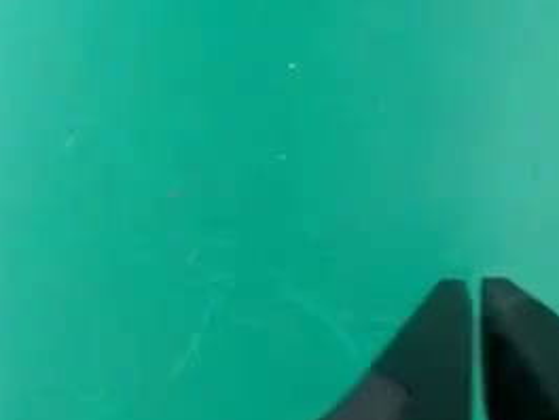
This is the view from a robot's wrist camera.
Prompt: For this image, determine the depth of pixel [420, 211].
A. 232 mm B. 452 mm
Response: A

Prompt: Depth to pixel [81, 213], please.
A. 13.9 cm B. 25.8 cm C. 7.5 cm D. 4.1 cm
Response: B

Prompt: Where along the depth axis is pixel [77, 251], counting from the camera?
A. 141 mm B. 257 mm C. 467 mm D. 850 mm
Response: B

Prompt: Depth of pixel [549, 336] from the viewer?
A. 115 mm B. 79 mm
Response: B

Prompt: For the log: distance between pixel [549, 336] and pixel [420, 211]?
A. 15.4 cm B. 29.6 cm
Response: A

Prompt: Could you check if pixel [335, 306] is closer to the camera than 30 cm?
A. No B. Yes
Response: B

